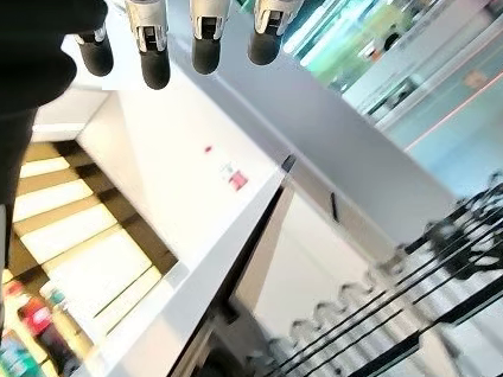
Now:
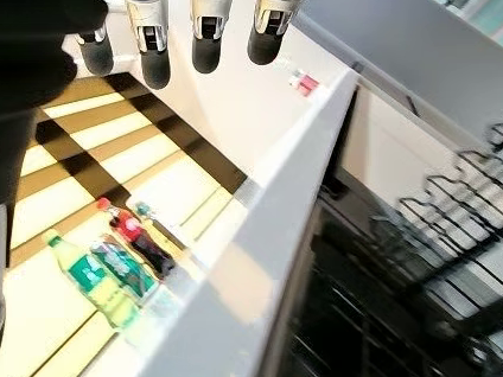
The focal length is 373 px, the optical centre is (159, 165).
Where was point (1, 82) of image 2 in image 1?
on the gripper
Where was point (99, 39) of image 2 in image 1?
on the gripper
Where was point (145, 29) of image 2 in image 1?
on the gripper
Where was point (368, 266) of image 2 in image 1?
out of view
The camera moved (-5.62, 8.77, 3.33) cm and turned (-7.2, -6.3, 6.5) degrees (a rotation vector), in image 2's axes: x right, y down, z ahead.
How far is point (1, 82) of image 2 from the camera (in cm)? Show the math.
In image 1: it moves with the camera, so can't triangulate
Depth by eye ≈ 5.9 cm
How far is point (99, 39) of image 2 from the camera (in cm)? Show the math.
In image 1: it moves with the camera, so can't triangulate
Depth by eye ≈ 16.7 cm
